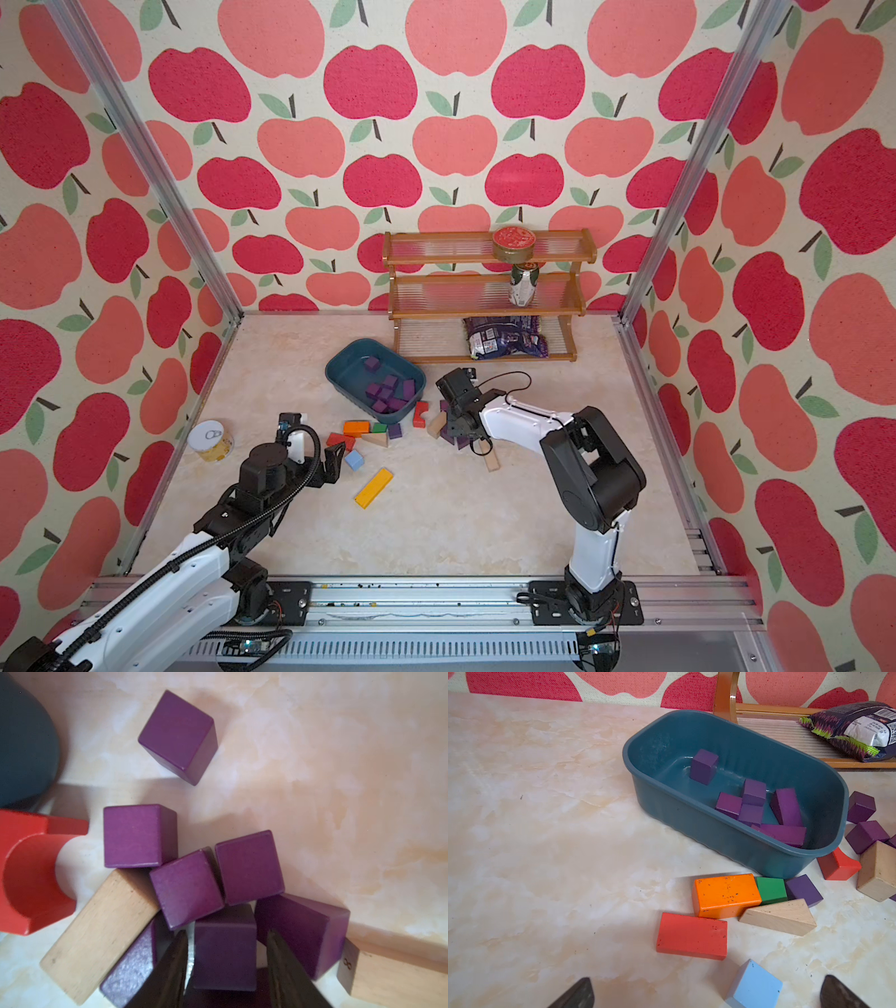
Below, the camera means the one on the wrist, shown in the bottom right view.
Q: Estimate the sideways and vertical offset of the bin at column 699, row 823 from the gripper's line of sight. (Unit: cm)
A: Left: 0.5 centimeters / up: 1.5 centimeters.
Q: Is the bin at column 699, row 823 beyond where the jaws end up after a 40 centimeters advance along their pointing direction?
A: No.
